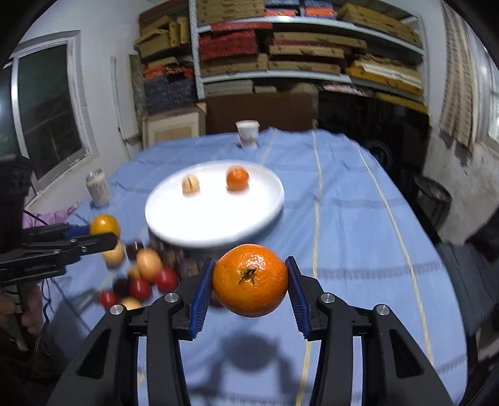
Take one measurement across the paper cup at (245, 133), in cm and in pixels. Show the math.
Actual size: about 6.5 cm
Opposite edges: (238, 135), (258, 132)
Size in pixels = sqrt((258 - 238)^2 + (135 - 132)^2) = 20 px
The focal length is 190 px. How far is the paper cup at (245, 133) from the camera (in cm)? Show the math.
Distance = focal length * actual size / size in pixels = 190 * 6.5 / 20 = 61.8 cm
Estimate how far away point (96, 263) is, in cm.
25.6
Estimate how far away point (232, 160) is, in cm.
54.9
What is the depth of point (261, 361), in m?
0.15
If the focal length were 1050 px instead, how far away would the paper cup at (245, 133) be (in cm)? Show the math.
Distance = focal length * actual size / size in pixels = 1050 * 6.5 / 20 = 341.2 cm
